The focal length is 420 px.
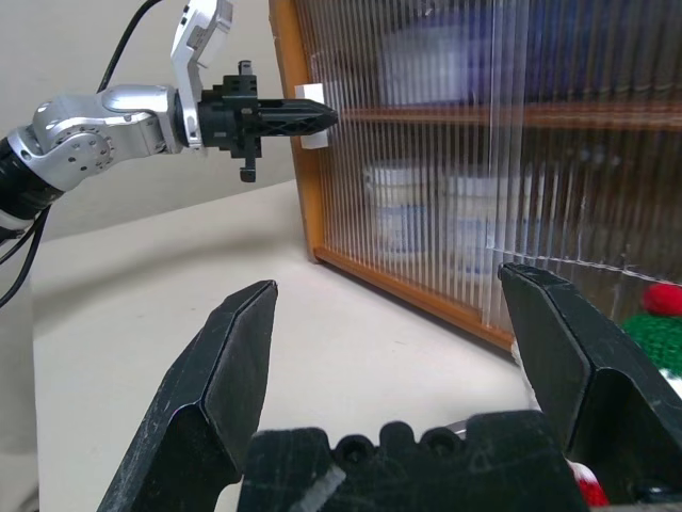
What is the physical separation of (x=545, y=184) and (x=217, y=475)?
0.226 meters

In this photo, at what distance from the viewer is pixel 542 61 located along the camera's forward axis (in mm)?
215

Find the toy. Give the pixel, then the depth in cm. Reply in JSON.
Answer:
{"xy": [656, 321], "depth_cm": 15.0}

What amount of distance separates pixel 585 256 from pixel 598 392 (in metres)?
0.187

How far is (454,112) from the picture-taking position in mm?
267

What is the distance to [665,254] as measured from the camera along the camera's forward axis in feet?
0.646

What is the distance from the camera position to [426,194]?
12.04 inches

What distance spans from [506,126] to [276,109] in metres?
0.182

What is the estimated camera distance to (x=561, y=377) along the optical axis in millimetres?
74

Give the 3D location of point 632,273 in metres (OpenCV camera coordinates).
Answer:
(0.150, 0.008, 0.210)

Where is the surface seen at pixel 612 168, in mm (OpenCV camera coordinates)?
(137, -44, 205)

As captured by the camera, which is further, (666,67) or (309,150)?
(309,150)

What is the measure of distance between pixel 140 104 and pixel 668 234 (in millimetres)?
356

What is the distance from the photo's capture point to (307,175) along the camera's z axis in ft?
1.331

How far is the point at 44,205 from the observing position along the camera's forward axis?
1.137 ft

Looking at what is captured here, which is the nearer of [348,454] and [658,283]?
[348,454]

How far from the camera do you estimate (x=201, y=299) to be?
38.6 cm

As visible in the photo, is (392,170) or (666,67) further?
(392,170)
